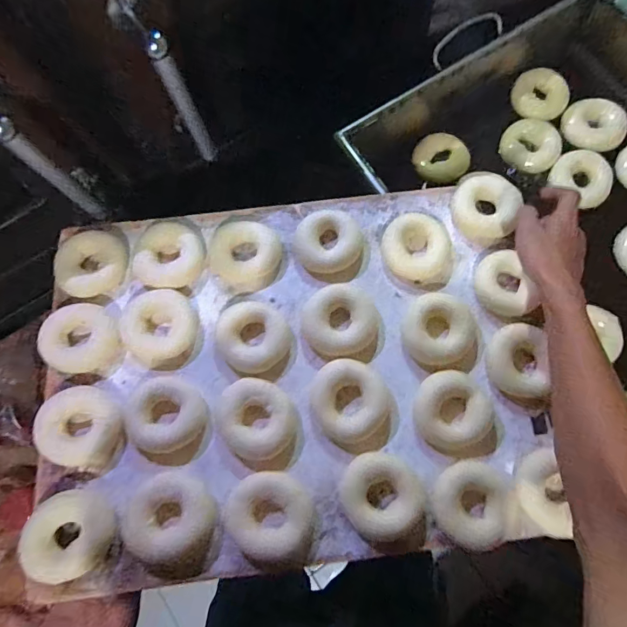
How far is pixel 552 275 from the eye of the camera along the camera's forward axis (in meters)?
0.406

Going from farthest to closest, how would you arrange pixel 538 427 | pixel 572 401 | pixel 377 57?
pixel 377 57, pixel 538 427, pixel 572 401

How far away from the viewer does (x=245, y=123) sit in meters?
0.708

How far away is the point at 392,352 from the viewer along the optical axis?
0.496 m

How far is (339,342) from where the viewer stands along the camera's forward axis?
495 mm

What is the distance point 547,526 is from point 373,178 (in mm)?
459

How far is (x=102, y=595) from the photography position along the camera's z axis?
1.381 feet

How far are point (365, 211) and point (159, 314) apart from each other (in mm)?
293

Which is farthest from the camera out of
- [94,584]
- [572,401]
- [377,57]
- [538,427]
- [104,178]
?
[377,57]

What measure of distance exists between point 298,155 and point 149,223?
0.334 metres

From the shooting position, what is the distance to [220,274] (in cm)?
53.3

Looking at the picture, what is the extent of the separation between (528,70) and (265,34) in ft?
1.425

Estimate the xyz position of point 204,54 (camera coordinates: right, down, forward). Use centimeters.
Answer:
(-15.4, -36.7, 60.4)

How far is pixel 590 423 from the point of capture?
13.78 inches

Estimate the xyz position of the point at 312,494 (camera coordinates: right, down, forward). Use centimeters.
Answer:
(-0.1, 19.4, 44.7)

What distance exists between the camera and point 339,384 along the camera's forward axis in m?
0.484

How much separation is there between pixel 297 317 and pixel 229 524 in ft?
0.778

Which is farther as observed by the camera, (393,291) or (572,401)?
(393,291)

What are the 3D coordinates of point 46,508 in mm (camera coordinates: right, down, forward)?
(-271, 199, 431)

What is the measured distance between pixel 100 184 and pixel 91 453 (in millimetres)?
431

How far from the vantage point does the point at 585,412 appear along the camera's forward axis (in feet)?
1.171

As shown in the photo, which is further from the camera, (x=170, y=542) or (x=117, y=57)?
(x=117, y=57)

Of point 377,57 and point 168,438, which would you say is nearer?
point 168,438
